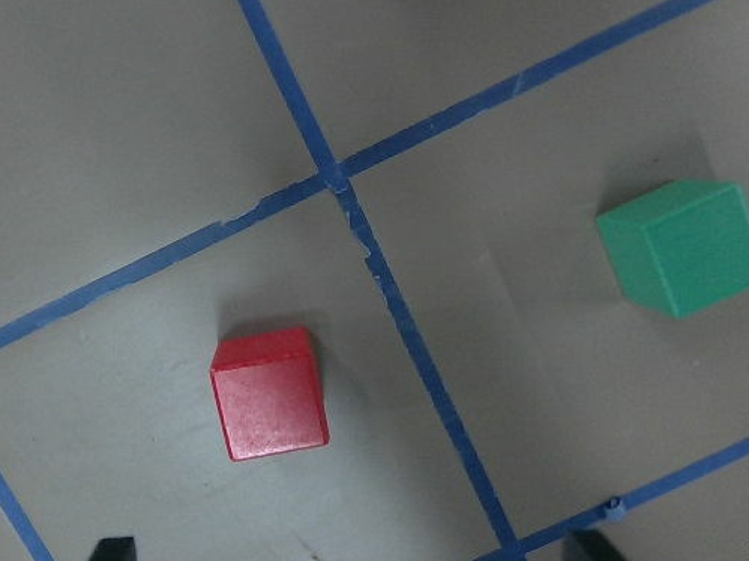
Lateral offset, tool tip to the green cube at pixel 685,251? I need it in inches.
right by 6.5 in

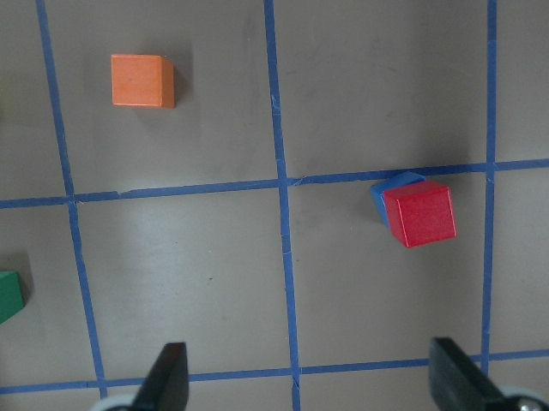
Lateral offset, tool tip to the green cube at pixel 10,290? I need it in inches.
left by 12.7 in

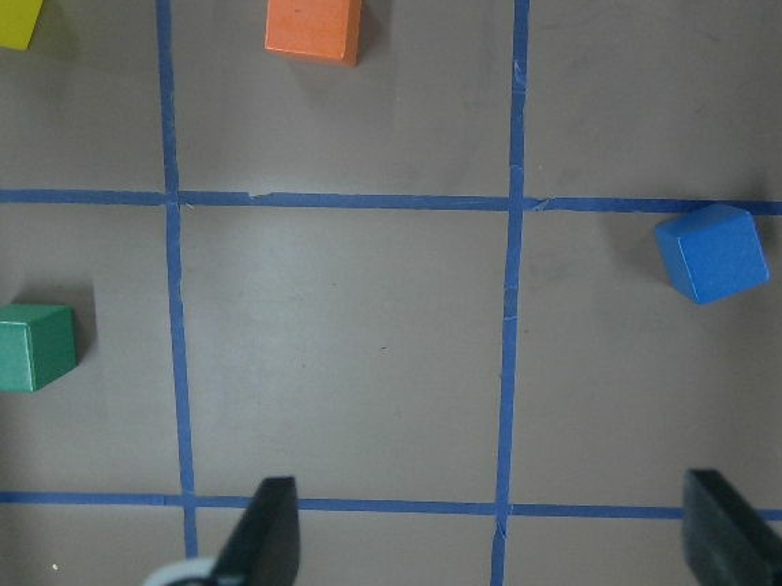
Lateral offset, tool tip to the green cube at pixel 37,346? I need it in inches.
left by 11.3 in

